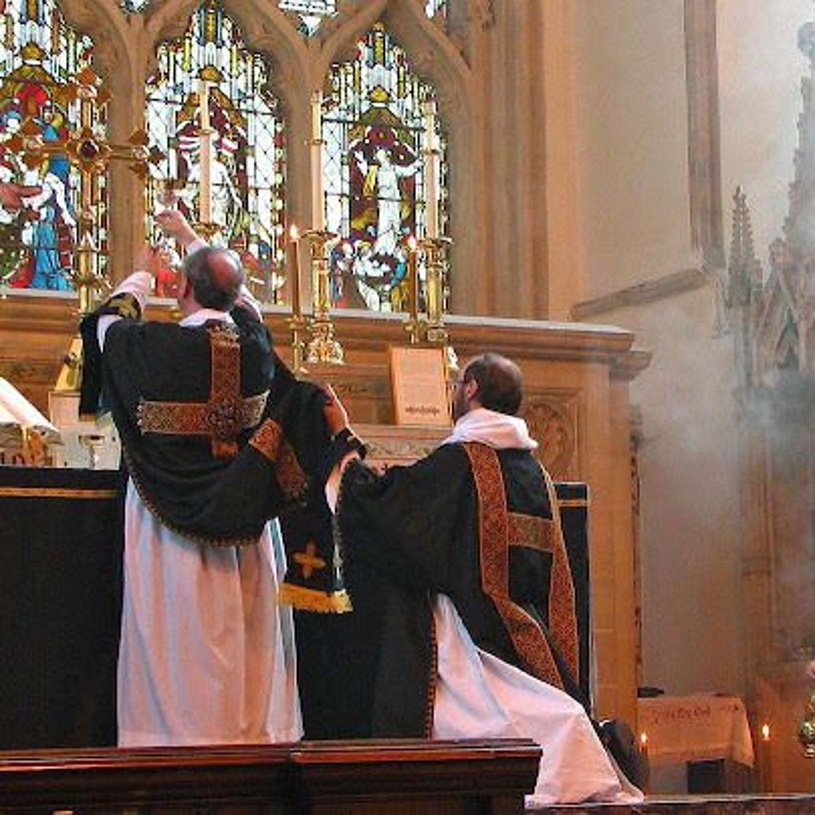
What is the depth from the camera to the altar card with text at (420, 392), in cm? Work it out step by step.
Edges: (420, 347), (420, 427)
True size across the line of sight: about 30.0 cm
Size in the image = 427 - 347 = 80 px
Focal length: about 2130 px
Distance = focal length * true size / size in the image = 2130 * 30.0 / 80 = 798.8 cm
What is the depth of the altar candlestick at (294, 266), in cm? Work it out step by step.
Edges: (292, 224), (295, 320)
True size across the line of sight: about 35.7 cm
Size in the image = sqrt((295 - 292)^2 + (320 - 224)^2) = 96 px
Distance = focal length * true size / size in the image = 2130 * 35.7 / 96 = 792.1 cm
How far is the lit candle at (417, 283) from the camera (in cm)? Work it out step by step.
Edges: (413, 237), (417, 330)
True size across the line of sight: about 36.5 cm
Size in the image = sqrt((417 - 413)^2 + (330 - 237)^2) = 93 px
Distance = focal length * true size / size in the image = 2130 * 36.5 / 93 = 836.0 cm
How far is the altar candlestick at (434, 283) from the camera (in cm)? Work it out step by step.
Edges: (432, 241), (435, 326)
True size across the line of sight: about 32.6 cm
Size in the image = sqrt((435 - 432)^2 + (326 - 241)^2) = 85 px
Distance = focal length * true size / size in the image = 2130 * 32.6 / 85 = 816.9 cm
